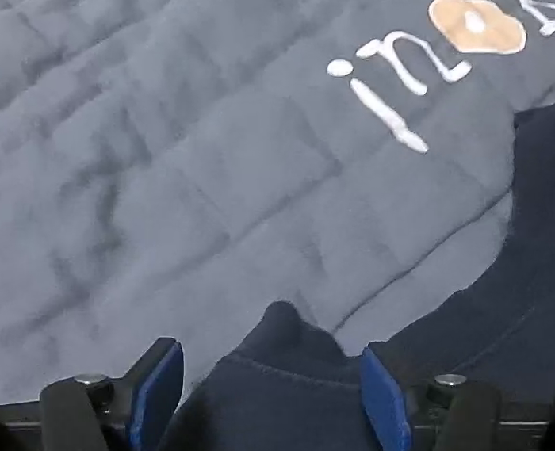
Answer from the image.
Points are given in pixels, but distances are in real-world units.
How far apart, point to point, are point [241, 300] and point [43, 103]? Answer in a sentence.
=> The actual distance between point [241, 300] and point [43, 103] is close to 0.164 metres.
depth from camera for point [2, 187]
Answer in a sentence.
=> The photo places point [2, 187] at a depth of 0.257 metres.
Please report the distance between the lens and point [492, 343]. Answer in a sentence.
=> Point [492, 343] lies at roughly 0.180 metres from the camera.
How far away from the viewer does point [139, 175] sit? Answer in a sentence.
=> The photo places point [139, 175] at a depth of 0.260 metres.
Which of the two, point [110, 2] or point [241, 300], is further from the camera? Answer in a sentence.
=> Between point [241, 300] and point [110, 2], the one that lies farther from the camera is point [110, 2].
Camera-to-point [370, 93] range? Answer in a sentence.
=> Point [370, 93] has a depth from the camera of 0.286 metres.
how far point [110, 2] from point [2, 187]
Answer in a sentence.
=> Point [110, 2] and point [2, 187] are 0.166 metres apart.
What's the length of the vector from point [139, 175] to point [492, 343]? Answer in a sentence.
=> The Euclidean distance from point [139, 175] to point [492, 343] measures 0.165 metres.
